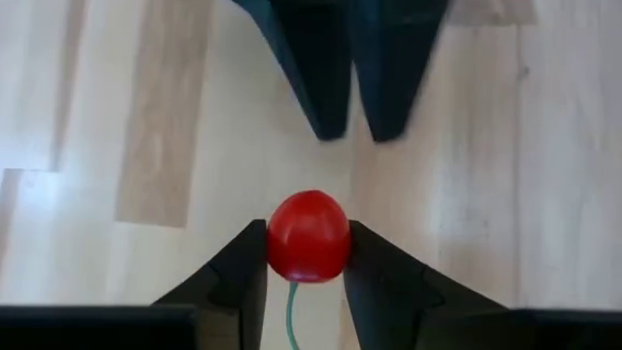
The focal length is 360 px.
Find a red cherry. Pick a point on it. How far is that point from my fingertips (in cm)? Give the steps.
Where the fingertips would meet: at (308, 233), depth ≈ 10.9 cm
Red cherry: at (309, 245), depth ≈ 8.9 cm
Ahead = object depth - fingertip depth = 8.9 - 10.9 = -2.0 cm
Right of the fingertips ≈ -0.2 cm
Down from the fingertips ≈ 0.0 cm
Straight-line distance = √(ahead² + right² + down²) = √((-2.0)² + (-0.2)² + 0.0²) = 2.0 cm
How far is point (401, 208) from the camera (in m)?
0.173
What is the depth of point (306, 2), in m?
0.127
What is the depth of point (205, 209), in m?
0.195
